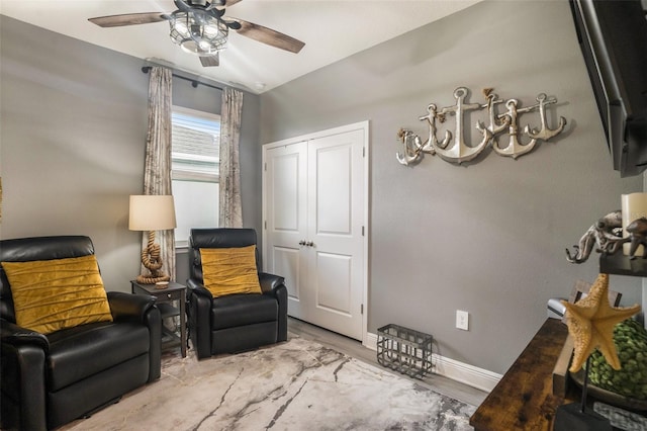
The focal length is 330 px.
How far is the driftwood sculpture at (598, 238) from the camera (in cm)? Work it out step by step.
Edges: (566, 258), (622, 225)
Actual size ~ 18.6 cm
Apparent size = sqrt((622 - 566)**2 + (258 - 225)**2) = 65 px
Distance from the camera = focal length * actual size / apparent size = 330 * 18.6 / 65 = 94.4 cm
